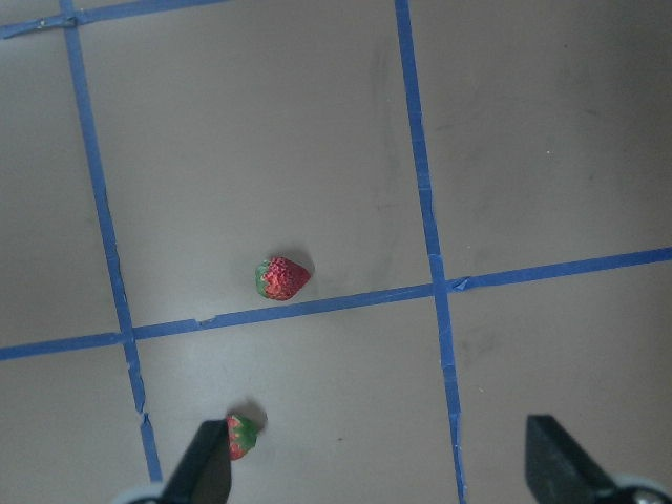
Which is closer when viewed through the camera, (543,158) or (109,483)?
(543,158)

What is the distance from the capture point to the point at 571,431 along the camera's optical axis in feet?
1.269

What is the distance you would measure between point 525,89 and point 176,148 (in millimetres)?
261

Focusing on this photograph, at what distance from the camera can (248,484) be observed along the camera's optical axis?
15.45 inches

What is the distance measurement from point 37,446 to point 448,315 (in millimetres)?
343

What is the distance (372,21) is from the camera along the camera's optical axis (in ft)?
1.156

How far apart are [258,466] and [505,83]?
0.351 m

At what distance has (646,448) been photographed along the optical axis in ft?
1.274

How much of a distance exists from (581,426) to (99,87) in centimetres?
45.2

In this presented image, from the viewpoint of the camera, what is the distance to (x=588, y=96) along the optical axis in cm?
35.8

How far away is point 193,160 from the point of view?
1.193 feet

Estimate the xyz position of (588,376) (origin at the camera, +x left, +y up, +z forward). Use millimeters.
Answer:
(-197, -96, 382)

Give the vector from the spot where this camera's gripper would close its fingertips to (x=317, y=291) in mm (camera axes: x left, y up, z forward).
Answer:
(28, 29, 215)

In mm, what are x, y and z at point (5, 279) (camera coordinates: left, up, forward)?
(255, -20, 374)

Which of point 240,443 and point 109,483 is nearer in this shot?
point 240,443

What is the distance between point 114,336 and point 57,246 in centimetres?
8.1

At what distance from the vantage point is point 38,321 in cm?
37.7

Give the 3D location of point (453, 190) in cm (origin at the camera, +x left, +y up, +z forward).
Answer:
(-8.7, 4.7, 36.6)

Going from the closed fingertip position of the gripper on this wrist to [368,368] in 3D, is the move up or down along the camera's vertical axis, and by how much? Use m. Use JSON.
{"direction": "down", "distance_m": 0.032}

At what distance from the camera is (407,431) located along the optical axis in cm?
38.7

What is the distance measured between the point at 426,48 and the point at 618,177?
6.82 inches

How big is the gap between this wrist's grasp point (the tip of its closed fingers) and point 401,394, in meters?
0.233

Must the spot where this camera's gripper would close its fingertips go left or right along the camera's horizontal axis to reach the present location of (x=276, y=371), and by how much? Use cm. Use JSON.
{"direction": "left", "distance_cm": 6.0}

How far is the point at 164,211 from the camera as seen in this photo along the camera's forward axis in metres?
0.368
